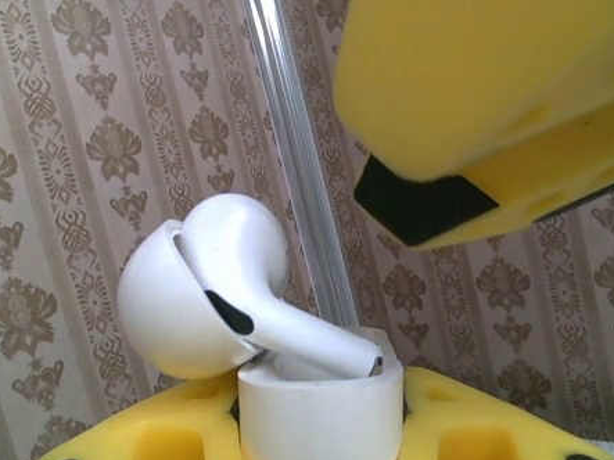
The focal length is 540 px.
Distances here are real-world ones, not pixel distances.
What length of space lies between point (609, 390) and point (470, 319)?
0.577ft

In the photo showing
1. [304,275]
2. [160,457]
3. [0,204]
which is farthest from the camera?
[304,275]

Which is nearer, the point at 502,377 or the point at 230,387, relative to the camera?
the point at 230,387

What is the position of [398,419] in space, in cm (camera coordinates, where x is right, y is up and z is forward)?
(1.1, -2.3, 6.7)

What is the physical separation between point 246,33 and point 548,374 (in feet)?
2.001

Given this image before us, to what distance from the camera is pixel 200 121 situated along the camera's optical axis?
0.682 metres

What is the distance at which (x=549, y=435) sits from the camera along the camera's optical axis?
0.068 meters

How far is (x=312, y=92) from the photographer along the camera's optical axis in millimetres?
775

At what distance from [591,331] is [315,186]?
0.405 metres

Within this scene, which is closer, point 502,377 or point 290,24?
point 502,377

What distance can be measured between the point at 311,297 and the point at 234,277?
0.758 m

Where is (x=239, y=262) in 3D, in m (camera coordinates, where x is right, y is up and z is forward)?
(-0.009, -0.004, 0.070)

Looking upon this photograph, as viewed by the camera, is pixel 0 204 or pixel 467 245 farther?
pixel 467 245

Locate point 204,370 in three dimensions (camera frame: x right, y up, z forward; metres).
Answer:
(-0.014, -0.019, 0.074)

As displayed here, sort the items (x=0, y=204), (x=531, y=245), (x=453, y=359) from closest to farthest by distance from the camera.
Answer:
(x=0, y=204) → (x=531, y=245) → (x=453, y=359)

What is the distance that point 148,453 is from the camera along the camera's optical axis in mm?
72

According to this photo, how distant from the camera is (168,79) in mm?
649

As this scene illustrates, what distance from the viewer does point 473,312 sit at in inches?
28.13

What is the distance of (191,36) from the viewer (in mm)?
685

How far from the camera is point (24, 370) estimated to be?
494mm

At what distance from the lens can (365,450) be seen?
0.062 m

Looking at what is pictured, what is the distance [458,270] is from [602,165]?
64.9 centimetres
